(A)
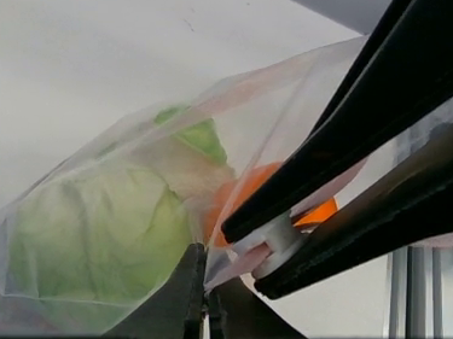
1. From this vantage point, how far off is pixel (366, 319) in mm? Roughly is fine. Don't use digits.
Four hundred thirty-two millimetres.
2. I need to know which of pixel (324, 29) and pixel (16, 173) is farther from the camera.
Pixel (324, 29).
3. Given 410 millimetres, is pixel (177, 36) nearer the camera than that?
No.
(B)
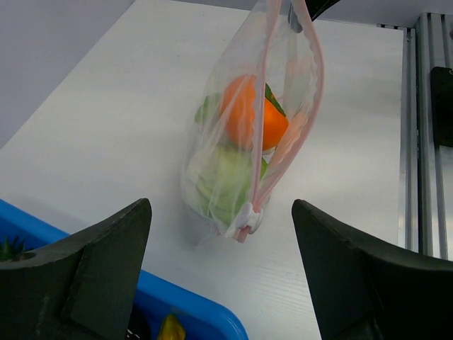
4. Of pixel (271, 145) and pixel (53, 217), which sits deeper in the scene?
Pixel (53, 217).
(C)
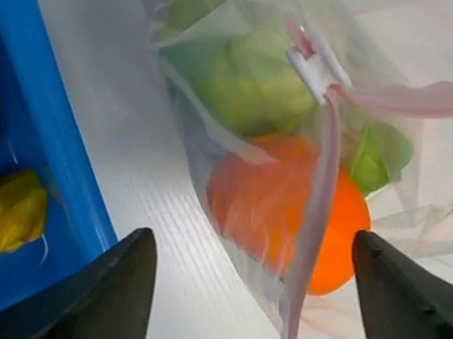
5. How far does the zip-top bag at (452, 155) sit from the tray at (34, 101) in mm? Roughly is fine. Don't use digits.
Three hundred eighty millimetres.
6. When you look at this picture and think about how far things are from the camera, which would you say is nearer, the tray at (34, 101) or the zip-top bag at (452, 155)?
The tray.
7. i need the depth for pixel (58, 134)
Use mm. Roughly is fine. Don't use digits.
Two hundred forty-three millimetres.
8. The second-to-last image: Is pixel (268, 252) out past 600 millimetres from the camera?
No.
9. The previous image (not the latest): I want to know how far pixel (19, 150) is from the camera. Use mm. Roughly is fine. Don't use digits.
Five hundred thirteen millimetres.
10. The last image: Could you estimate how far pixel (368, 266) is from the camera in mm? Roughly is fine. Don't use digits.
One hundred twenty-four millimetres.
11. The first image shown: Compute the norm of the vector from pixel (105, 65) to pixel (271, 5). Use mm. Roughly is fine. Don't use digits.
Three hundred five millimetres.
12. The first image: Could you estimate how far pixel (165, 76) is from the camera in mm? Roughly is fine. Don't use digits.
Five hundred thirty-eight millimetres.
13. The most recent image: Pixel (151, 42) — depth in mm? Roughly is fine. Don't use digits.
Three hundred sixty-nine millimetres.
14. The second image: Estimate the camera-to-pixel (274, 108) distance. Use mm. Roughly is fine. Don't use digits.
Two hundred seventy-four millimetres.
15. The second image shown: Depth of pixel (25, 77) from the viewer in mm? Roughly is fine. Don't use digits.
Five hundred twenty-eight millimetres.
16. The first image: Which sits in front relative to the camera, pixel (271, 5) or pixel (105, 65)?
Pixel (105, 65).
